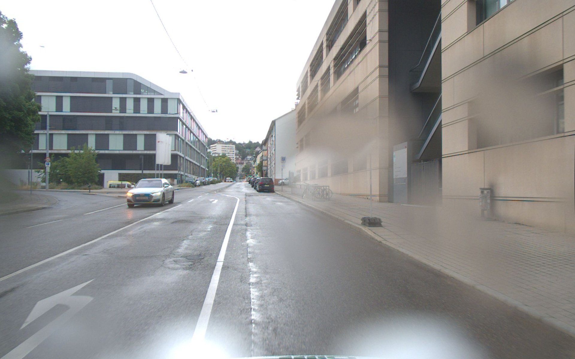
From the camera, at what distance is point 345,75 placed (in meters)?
40.1

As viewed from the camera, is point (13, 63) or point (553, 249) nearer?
point (553, 249)

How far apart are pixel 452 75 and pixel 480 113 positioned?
9.09ft

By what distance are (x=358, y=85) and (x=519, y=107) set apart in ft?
66.4

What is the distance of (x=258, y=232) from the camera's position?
43.4 ft

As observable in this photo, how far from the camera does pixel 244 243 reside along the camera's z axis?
36.7ft

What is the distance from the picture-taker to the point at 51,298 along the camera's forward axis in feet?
20.4

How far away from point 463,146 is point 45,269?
1493 centimetres

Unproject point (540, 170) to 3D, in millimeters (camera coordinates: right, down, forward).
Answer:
(6946, -174, 13535)

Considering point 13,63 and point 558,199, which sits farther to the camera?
point 13,63

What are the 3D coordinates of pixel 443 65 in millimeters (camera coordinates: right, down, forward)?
(6312, -4394, 20137)

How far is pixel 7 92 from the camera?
28891mm

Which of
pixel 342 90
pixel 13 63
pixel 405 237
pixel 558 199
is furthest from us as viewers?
pixel 342 90

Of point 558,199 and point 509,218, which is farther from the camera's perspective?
point 509,218

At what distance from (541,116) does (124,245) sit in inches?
479

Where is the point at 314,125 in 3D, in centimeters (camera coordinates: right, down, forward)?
(270, -584, 5797)

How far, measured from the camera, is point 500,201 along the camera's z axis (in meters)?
15.7

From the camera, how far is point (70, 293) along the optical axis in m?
6.55

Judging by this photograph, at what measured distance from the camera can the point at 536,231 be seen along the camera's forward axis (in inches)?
492

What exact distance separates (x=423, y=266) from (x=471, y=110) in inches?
433

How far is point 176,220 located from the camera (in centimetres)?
1723

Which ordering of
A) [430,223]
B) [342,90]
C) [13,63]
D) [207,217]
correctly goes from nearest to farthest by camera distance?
[430,223] < [207,217] < [13,63] < [342,90]

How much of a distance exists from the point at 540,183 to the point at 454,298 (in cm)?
872
